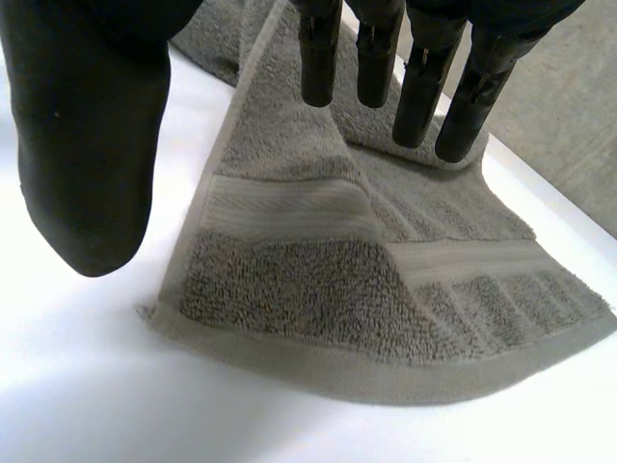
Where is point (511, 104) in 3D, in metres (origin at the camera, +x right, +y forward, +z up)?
(0.392, 0.715, 0.235)

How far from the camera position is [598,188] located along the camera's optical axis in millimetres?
621

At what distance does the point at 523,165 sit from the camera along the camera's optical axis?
2.226ft

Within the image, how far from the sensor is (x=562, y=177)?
658 millimetres

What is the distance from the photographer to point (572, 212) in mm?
613

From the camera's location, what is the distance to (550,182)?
672 mm

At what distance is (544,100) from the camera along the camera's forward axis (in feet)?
2.212

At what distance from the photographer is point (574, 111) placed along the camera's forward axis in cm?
64.1

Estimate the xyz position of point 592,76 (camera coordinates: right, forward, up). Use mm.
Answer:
(473, 619, 250)

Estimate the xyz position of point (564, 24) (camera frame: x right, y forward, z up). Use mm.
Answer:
(444, 644, 349)

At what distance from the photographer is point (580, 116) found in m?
0.635

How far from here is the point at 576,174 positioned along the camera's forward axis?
0.642m
